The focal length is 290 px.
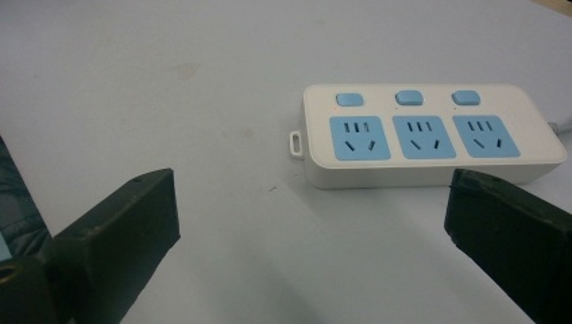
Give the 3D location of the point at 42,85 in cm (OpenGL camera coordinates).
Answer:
(-19.7, 6.3, -23.6)

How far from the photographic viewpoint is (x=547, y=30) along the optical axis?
30.6 cm

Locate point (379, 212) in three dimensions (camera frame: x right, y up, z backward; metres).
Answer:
(0.061, -0.032, -0.189)

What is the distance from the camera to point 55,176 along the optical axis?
193 mm

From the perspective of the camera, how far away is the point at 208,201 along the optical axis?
0.618 feet

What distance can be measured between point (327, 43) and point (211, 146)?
0.15m

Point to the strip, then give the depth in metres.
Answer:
[431, 135], 0.187 metres

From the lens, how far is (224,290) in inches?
6.32

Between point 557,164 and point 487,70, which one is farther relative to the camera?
point 487,70

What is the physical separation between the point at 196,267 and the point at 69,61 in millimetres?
220

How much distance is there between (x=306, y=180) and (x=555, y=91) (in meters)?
0.24

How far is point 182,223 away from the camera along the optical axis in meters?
0.18

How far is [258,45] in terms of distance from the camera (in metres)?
0.27

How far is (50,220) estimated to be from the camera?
17.7 centimetres

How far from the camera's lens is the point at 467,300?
16.3 cm

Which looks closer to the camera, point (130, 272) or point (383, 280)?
point (130, 272)

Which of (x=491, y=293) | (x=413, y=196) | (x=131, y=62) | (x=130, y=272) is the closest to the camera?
(x=130, y=272)

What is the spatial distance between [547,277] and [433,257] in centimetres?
11.8
